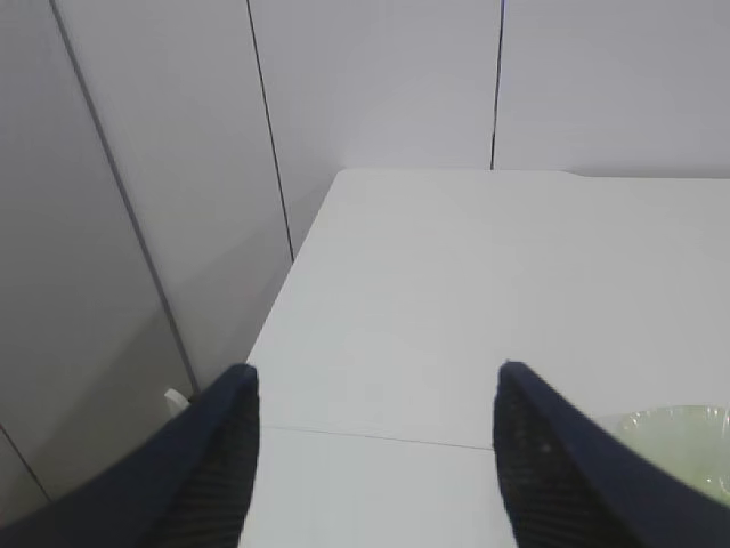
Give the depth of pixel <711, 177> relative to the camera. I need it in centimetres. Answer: 96.7 cm.
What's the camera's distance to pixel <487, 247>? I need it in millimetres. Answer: Somewhere near 813 mm.
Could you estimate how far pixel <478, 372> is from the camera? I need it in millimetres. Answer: Somewhere near 602 mm.
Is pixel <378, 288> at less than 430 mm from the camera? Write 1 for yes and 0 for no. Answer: 0
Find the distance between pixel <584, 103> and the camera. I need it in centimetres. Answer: 93.3 cm, roughly.
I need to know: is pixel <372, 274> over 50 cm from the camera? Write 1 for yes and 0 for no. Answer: 1
